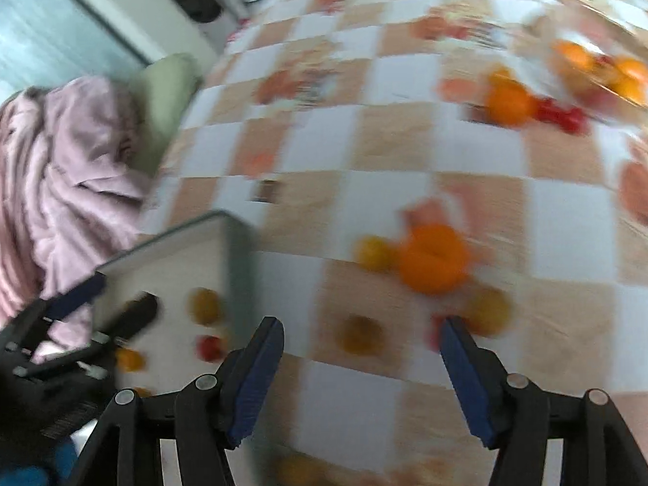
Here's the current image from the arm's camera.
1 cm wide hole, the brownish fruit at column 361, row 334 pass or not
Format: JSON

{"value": false}

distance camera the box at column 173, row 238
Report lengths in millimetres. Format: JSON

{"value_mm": 207}

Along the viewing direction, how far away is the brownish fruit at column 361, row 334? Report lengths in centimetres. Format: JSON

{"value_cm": 16.8}

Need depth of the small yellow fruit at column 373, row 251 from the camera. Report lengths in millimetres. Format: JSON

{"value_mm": 178}

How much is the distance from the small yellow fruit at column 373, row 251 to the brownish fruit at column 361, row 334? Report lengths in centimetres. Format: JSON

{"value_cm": 4.9}

